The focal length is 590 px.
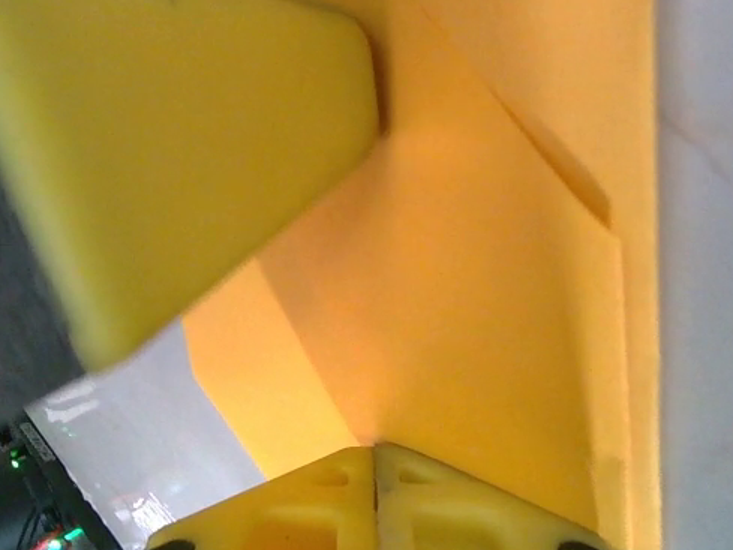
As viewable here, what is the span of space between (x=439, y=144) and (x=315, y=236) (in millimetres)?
29

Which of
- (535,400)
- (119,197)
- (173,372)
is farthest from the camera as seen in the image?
(173,372)

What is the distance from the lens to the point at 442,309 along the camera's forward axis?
7.3cm

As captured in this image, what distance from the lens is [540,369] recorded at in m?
0.07

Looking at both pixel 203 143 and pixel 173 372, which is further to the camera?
pixel 173 372

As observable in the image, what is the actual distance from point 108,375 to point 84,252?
0.17 m

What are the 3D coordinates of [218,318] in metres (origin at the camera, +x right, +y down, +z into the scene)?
(-0.030, 0.009, 0.120)

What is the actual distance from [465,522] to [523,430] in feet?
0.04

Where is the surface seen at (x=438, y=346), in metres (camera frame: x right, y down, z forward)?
(0.009, 0.009, 0.076)

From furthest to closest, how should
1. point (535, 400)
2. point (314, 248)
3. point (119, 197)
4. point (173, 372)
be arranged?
point (173, 372)
point (314, 248)
point (535, 400)
point (119, 197)

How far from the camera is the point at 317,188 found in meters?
0.06

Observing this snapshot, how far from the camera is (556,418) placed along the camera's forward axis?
6.6 centimetres

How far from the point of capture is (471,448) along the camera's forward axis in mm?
78

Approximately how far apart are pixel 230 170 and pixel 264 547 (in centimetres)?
4.7

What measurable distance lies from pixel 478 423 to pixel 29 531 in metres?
0.37

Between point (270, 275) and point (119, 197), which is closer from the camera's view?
point (119, 197)

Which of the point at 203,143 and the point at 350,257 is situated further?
the point at 350,257

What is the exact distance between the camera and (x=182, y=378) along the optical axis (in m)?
0.15

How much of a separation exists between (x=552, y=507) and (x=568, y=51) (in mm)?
52

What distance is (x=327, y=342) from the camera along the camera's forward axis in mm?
94

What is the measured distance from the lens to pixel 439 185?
0.07m

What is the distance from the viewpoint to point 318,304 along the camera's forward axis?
9.1 centimetres

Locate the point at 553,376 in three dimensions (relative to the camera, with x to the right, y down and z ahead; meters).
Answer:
(0.020, 0.011, 0.064)
